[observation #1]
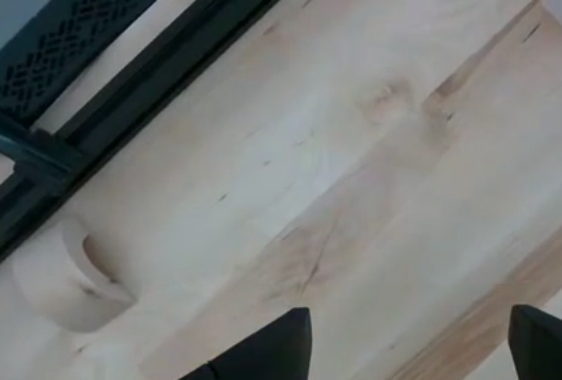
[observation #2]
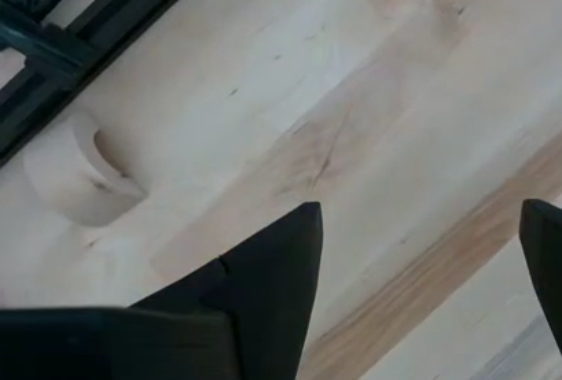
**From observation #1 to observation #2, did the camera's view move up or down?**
down

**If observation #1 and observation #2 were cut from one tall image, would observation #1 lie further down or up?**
up

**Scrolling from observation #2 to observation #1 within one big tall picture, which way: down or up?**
up

